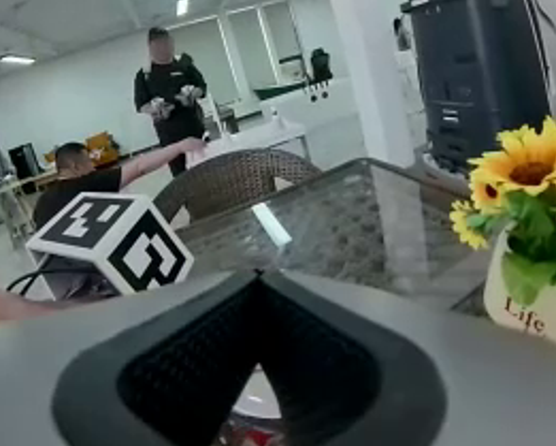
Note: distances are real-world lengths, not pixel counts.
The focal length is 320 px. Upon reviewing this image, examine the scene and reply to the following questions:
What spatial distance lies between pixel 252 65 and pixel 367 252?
4938 millimetres

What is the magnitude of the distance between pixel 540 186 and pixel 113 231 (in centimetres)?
26.5

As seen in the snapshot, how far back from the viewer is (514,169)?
0.21m

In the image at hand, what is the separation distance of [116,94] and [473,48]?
515.3 centimetres

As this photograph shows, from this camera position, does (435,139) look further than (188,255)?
Yes

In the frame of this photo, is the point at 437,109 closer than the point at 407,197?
No

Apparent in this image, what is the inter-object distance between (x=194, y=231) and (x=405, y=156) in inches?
65.98

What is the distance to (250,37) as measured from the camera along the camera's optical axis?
14.648 ft

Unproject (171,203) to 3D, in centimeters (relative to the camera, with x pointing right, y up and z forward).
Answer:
(-30.4, 4.6, 91.1)

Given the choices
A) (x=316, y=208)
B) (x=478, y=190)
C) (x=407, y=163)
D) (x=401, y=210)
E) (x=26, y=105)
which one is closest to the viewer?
(x=478, y=190)

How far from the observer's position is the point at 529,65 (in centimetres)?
109.0

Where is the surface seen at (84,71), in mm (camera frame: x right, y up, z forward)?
(-3189, 2255, 4280)

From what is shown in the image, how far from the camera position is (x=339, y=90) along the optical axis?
4.49m

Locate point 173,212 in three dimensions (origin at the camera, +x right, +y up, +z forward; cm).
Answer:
(-29.7, 2.2, 91.3)

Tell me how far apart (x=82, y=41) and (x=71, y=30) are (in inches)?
9.92

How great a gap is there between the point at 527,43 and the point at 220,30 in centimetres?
447.8

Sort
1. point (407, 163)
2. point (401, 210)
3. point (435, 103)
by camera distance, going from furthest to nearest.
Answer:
point (407, 163), point (435, 103), point (401, 210)

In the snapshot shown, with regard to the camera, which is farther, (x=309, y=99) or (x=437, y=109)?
(x=309, y=99)

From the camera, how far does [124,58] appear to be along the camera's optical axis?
4.40 metres

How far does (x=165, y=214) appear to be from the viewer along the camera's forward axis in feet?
2.95

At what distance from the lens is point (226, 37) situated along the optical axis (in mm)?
4293

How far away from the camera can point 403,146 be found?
1.89 m

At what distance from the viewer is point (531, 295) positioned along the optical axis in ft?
0.59
